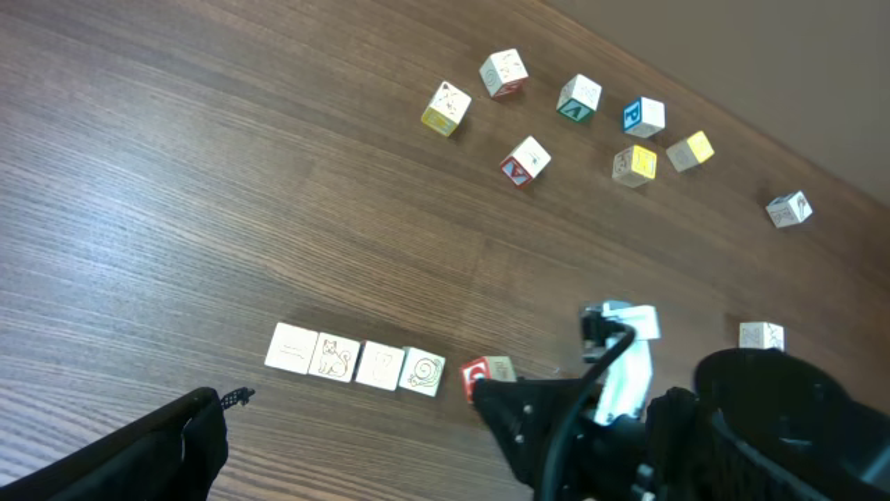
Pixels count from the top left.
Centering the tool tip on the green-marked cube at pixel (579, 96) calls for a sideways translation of 5.1 inches to the right.
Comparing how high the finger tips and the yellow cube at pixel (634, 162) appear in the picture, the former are lower.
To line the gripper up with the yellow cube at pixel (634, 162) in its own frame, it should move 7.4 inches to the right and 1.8 inches down.
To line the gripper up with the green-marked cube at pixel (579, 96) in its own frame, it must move 0.5 inches up.
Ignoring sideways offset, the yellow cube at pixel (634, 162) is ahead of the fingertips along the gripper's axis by 14.8 inches.
